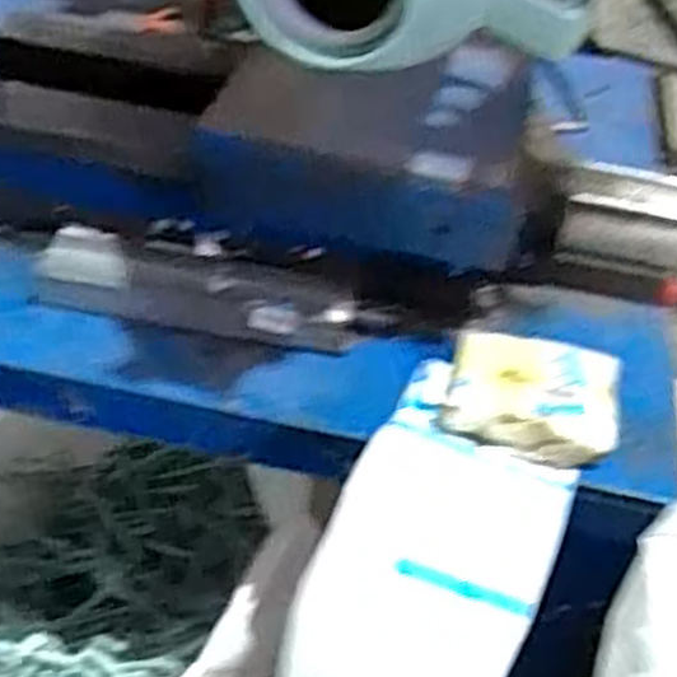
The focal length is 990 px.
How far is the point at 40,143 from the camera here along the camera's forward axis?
656 millimetres

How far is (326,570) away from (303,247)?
245mm

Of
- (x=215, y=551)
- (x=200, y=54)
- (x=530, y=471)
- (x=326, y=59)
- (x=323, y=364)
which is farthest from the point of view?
(x=215, y=551)

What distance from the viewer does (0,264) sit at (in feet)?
2.185

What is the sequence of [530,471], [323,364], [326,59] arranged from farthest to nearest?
[323,364] > [530,471] > [326,59]

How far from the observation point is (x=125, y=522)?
97.6cm

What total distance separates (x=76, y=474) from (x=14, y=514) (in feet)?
0.253

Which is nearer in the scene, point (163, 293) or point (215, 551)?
point (163, 293)

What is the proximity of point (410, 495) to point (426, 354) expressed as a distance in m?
0.123

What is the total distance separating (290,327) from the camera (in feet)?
2.067

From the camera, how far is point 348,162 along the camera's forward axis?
628 millimetres

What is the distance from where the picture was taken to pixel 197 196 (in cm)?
66.7

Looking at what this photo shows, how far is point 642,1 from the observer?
2302mm

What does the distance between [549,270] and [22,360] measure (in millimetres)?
386

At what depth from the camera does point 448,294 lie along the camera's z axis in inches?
26.29

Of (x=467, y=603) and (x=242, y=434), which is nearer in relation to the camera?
(x=467, y=603)

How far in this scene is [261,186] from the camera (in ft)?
2.121

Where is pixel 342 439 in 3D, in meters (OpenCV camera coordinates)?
(0.003, 0.061, 0.591)

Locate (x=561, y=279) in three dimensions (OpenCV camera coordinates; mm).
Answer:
(170, -44, 755)

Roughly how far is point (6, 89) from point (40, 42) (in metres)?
0.077

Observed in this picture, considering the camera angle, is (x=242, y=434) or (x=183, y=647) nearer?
(x=242, y=434)

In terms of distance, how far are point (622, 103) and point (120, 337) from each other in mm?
577

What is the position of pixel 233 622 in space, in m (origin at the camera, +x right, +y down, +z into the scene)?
(-0.076, 0.208, 0.709)
